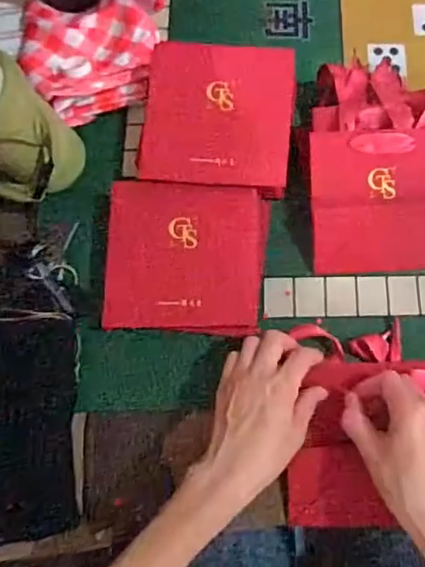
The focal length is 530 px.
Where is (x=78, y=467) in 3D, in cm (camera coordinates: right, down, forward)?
(-11.1, 15.8, 52.4)

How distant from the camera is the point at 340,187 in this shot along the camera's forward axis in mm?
495

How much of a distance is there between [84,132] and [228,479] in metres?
0.378

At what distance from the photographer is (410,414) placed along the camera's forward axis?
0.403 m

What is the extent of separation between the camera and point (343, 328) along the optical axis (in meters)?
0.508

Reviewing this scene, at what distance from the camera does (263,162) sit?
0.512 metres

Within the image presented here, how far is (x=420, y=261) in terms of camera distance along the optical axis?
1.648 feet

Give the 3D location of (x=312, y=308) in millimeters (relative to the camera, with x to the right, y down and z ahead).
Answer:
(103, 20, 521)

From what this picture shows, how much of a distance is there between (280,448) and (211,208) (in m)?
0.224

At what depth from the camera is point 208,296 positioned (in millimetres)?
513

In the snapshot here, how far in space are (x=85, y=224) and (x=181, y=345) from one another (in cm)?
15.9

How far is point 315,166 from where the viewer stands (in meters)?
0.491

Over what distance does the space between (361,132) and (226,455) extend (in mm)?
305

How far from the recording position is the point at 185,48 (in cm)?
49.7

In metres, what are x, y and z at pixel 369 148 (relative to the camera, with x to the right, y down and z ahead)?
(0.153, -0.132, 0.479)

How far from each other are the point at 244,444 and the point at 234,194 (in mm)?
229

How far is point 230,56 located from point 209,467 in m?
0.364

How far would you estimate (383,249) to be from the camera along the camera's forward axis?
506 mm
